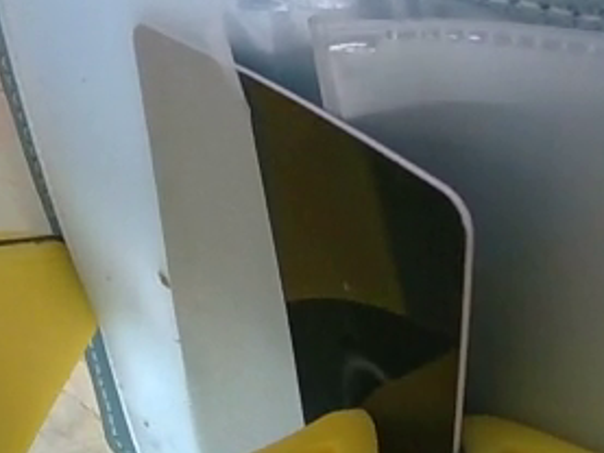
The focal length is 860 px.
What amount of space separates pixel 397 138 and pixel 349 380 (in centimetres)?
2.9

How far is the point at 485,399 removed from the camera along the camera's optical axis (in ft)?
0.308

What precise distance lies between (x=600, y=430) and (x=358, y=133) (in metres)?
0.038

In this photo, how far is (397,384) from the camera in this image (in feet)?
0.294

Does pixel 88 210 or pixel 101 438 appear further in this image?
pixel 101 438

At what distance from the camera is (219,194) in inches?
4.13

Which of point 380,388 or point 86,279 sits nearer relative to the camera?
point 380,388

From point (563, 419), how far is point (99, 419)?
0.115 metres

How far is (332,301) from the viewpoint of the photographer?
9.5 cm

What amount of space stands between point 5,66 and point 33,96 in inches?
0.43

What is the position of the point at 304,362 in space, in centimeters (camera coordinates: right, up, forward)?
(0.1, -1.6, 10.5)

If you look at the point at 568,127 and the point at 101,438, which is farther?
the point at 101,438

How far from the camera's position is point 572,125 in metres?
0.072

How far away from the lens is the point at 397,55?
80 millimetres

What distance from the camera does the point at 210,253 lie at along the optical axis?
0.112 m

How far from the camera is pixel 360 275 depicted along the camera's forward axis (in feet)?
0.292

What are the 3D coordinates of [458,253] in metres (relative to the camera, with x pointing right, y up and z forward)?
(0.014, -0.002, 0.076)

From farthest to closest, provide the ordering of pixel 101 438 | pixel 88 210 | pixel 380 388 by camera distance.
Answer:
1. pixel 101 438
2. pixel 88 210
3. pixel 380 388

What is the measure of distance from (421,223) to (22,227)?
10.5 cm

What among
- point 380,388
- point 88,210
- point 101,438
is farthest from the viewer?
point 101,438

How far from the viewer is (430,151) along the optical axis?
83 mm

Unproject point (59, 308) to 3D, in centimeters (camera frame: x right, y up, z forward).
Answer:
(-3.7, -1.2, 14.0)

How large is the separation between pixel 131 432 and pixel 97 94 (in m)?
0.072
